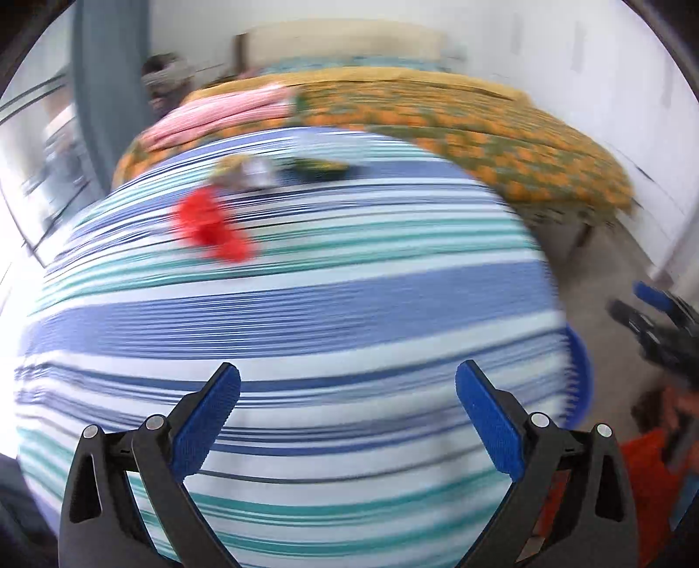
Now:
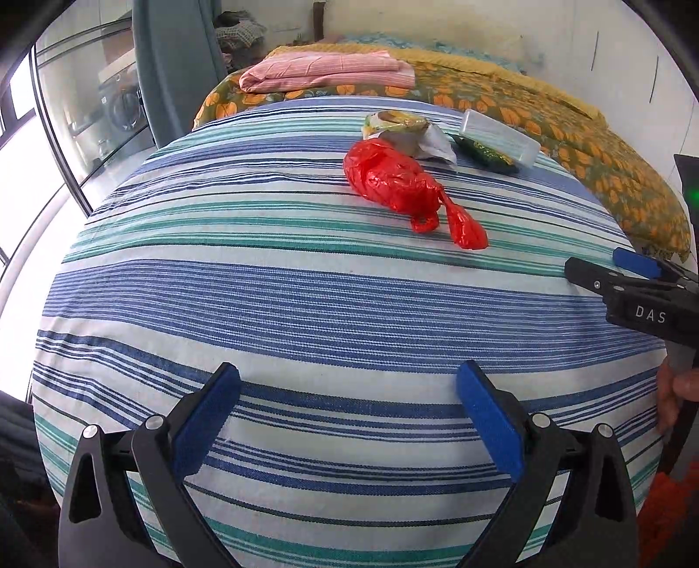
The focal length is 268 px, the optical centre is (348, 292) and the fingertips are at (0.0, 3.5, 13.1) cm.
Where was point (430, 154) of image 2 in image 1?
[248, 186]
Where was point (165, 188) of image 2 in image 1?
[85, 253]
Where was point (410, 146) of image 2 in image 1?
[236, 183]
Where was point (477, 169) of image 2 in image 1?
[307, 184]
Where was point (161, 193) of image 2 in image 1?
[83, 256]
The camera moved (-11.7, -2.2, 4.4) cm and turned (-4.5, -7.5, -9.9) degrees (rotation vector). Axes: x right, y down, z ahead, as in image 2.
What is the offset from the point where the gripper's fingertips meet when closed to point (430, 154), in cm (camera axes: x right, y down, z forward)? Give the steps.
Match in image 1: (248, 186)
Lens distortion: too large to triangulate
Depth by eye: about 21.3 cm
Right of the camera: about 7.5 cm
Down from the camera: about -12.6 cm
From the fingertips = (right, down, depth) - fingertips = (7.5, -12.6, 21.3) - (0.0, 3.5, 13.1) = (7.5, -16.1, 8.2) cm
Between the fingers? no
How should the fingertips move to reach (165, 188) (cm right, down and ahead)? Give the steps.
Match in image 1: (85, 253)
Lens distortion: too large to triangulate
Depth by eye: about 21.5 cm
Right of the camera: about -19.1 cm
Down from the camera: about -10.8 cm
From the fingertips = (right, down, depth) - fingertips = (-19.1, -10.8, 21.5) - (0.0, 3.5, 13.1) = (-19.1, -14.3, 8.4) cm
Between the fingers? no
